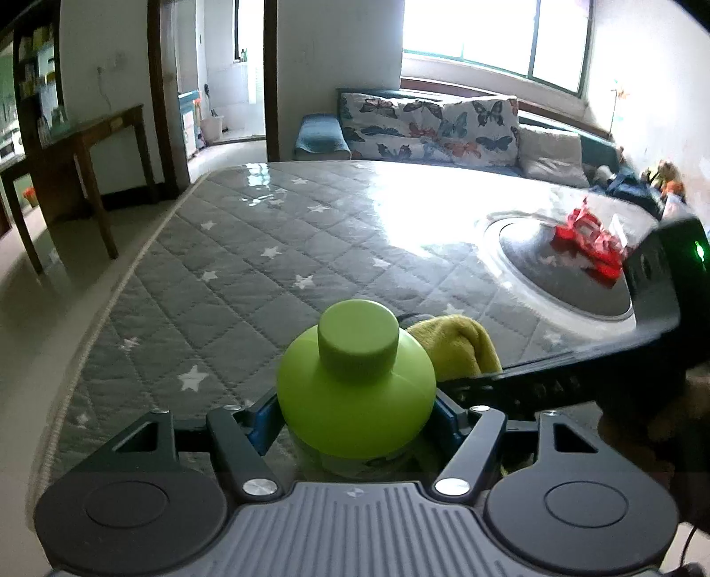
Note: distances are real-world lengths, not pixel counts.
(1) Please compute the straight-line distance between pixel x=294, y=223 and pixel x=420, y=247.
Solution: 0.163 metres
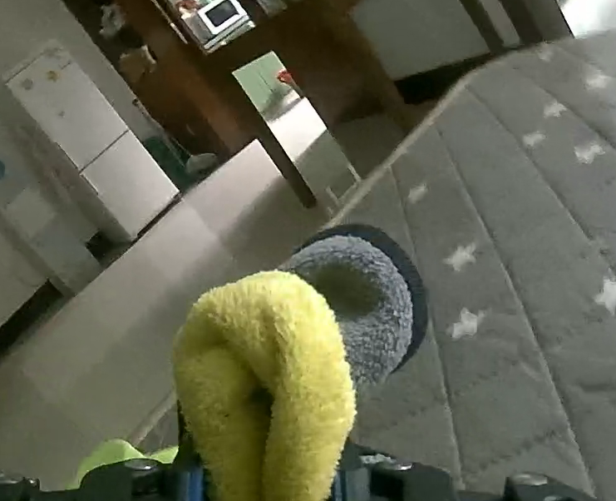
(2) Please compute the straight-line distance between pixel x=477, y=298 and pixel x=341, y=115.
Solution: 2.879 metres
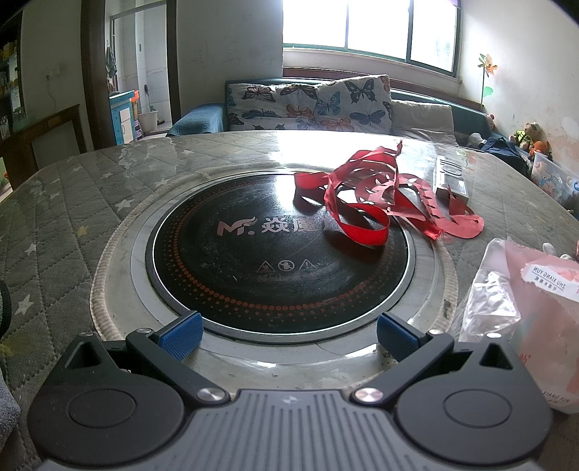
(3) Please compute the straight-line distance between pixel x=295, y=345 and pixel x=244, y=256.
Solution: 0.084 metres
